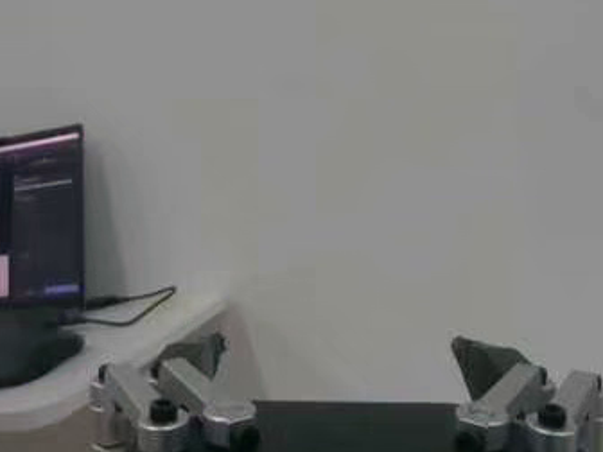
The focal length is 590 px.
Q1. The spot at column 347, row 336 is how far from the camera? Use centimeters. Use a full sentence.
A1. The z-distance from the camera to the spot at column 347, row 336 is 74.7 cm.

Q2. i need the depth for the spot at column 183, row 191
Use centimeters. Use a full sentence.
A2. The z-distance from the camera to the spot at column 183, row 191 is 80.6 cm.

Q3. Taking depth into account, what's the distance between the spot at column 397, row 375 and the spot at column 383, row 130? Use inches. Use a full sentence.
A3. Measured point to point, the spot at column 397, row 375 and the spot at column 383, row 130 are 11.8 in apart.

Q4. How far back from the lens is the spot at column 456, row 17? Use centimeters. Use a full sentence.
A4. The z-distance from the camera to the spot at column 456, row 17 is 67.6 cm.

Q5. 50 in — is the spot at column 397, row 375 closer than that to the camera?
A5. yes

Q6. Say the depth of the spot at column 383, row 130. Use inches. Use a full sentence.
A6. The depth of the spot at column 383, row 130 is 28.1 in.

